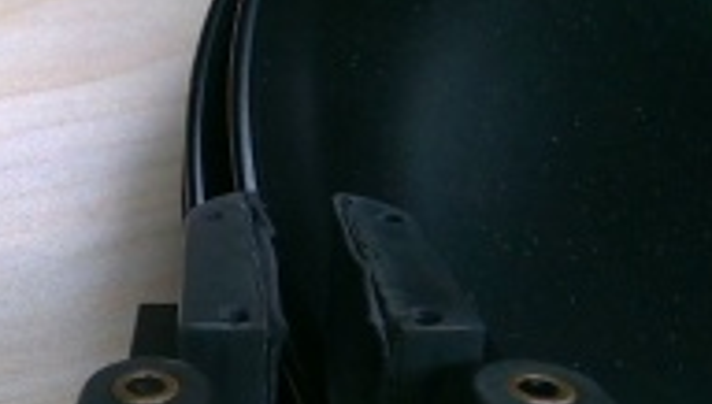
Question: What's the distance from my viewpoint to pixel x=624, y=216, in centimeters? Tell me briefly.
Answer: Measured from the camera, pixel x=624, y=216 is 19.8 centimeters away.

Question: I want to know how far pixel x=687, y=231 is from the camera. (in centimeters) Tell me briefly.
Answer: Seen from the camera, pixel x=687, y=231 lies at a depth of 20.3 centimeters.

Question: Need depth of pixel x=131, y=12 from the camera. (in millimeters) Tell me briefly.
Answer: The distance from the camera to pixel x=131, y=12 is 180 millimeters.

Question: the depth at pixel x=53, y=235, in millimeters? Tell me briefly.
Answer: In this image, the depth of pixel x=53, y=235 is roughly 148 millimeters.

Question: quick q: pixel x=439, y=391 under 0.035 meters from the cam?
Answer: no

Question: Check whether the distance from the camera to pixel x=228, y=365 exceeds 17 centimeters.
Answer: no

